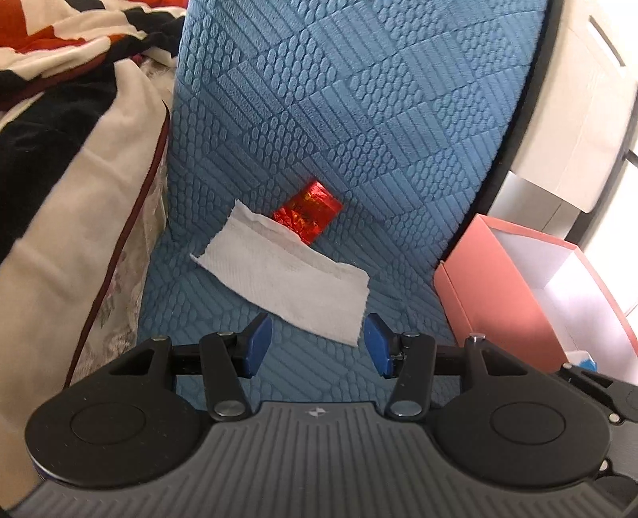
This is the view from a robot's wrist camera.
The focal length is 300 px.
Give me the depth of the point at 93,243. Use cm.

16.1 cm.

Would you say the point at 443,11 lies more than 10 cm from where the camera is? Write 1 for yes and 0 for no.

1

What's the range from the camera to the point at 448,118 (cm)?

28.1 cm.

